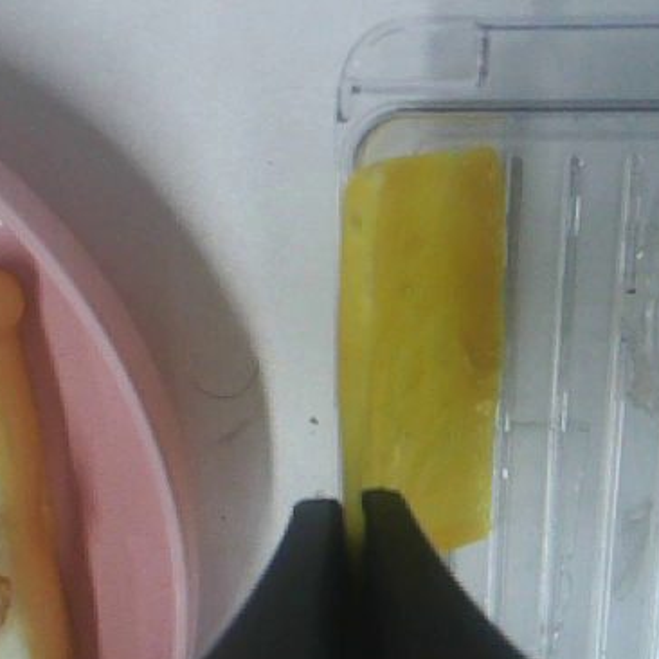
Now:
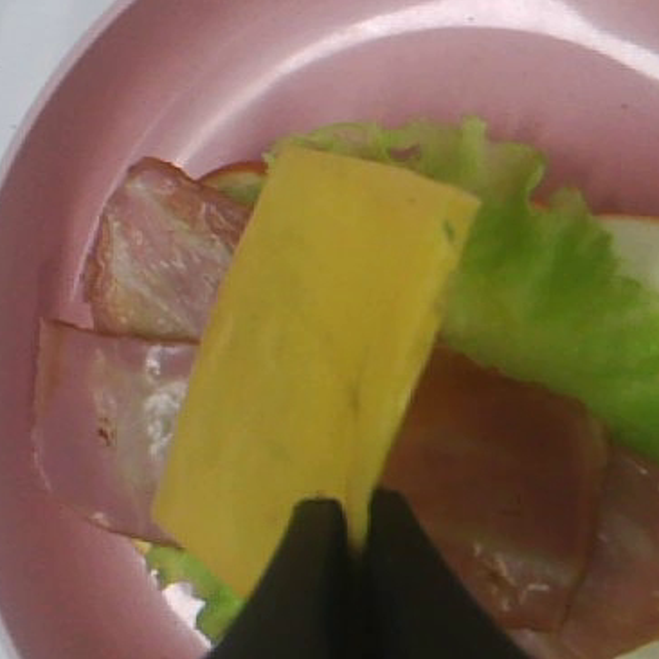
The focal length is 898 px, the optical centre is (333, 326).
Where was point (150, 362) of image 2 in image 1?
out of view
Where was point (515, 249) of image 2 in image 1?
out of view
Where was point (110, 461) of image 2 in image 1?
out of view
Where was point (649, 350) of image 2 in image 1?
out of view
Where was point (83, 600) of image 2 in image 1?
out of view
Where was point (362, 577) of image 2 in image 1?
on the gripper
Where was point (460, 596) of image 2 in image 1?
on the gripper
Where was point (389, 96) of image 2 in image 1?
out of view
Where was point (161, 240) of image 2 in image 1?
out of view
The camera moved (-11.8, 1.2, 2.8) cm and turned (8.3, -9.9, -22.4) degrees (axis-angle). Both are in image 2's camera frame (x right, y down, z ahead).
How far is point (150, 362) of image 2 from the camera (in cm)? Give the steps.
Match in image 1: out of view, so can't triangulate
Estimated depth ≈ 18.7 cm
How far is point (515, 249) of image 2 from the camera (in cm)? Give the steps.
Match in image 1: out of view, so can't triangulate
Estimated depth ≈ 17.0 cm
